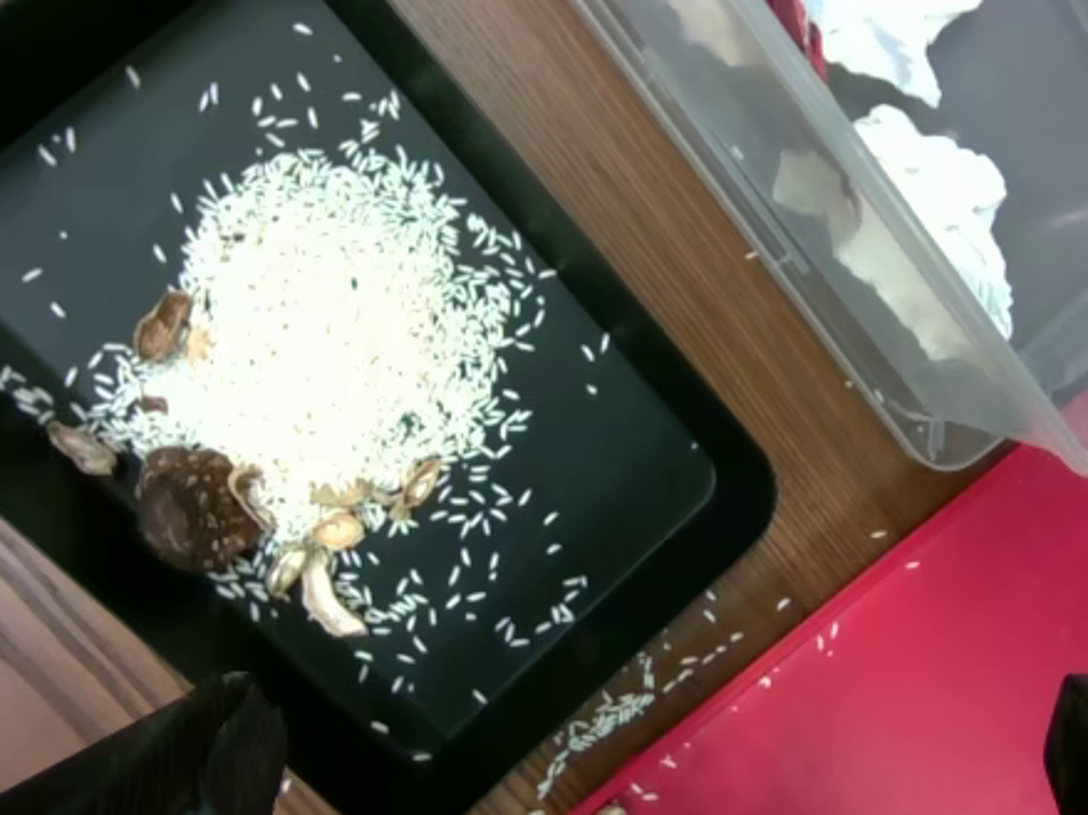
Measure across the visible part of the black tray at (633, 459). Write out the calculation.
Physical span ~ 19.1 cm
Opposite edges: (58, 560), (504, 144)
Span in pixels = sqrt((504 - 58)**2 + (560 - 144)**2) = 610 px
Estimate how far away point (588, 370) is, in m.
0.307
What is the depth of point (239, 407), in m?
0.279
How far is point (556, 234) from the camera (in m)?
0.286
